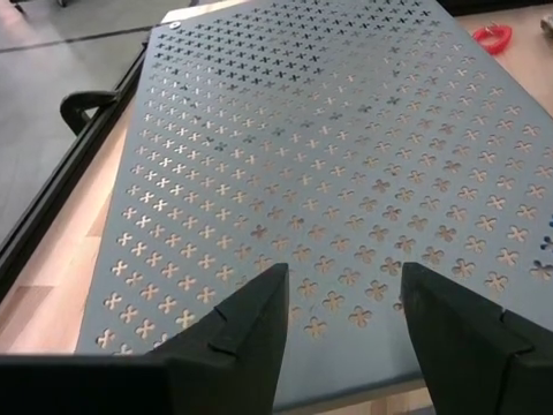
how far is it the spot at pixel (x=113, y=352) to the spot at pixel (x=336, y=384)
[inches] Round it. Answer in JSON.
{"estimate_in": 3}
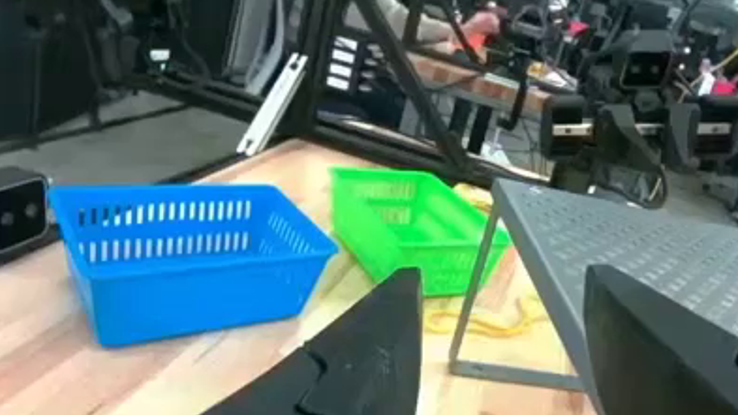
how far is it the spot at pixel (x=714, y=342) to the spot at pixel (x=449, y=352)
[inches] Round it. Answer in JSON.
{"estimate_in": 14}
